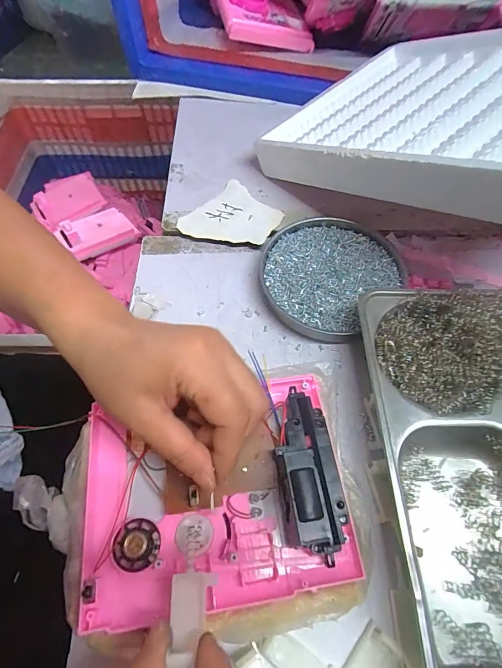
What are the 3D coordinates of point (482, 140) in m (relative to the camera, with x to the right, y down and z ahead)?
(0.179, -0.150, 0.283)

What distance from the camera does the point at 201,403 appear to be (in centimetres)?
19.5

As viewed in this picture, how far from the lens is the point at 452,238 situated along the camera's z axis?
0.395 m

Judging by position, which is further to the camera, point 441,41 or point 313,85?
point 313,85

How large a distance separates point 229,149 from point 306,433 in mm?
375

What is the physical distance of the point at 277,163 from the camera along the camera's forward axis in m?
0.400

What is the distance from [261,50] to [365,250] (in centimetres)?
37.8

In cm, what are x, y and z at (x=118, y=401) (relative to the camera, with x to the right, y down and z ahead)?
(-7.3, 3.7, 20.3)

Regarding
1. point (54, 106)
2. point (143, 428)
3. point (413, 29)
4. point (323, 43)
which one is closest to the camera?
point (143, 428)

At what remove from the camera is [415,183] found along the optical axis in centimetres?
27.9

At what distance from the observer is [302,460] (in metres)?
0.219

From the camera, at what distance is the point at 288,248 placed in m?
0.372

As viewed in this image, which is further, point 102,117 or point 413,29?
point 102,117

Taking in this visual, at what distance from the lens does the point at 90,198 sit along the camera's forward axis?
0.898 meters

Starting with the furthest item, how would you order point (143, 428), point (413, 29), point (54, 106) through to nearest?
point (54, 106) > point (413, 29) > point (143, 428)

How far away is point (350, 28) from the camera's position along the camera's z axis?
0.537 metres

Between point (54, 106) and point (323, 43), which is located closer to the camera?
point (323, 43)

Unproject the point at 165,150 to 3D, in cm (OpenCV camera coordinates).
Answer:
(-26.8, -57.6, 114.6)

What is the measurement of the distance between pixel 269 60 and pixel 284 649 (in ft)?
2.186

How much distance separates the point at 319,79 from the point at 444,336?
42.9 centimetres

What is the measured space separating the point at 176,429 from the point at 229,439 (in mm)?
31

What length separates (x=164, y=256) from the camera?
15.16 inches

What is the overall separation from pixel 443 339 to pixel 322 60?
484mm
